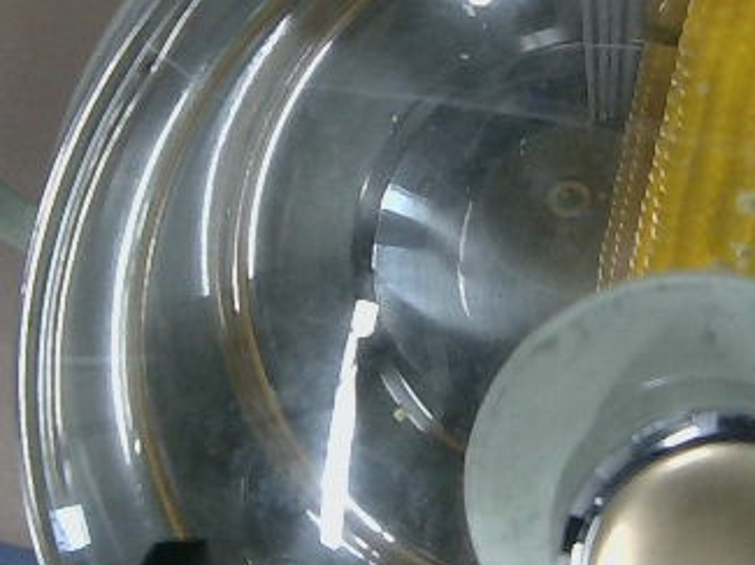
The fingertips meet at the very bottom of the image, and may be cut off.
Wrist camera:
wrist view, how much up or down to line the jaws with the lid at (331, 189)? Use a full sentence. In the gripper frame, the vertical correction needed to align with the lid at (331, 189) is 1.5 inches up.
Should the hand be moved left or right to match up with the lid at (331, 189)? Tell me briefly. The lid at (331, 189) is positioned to the gripper's left.
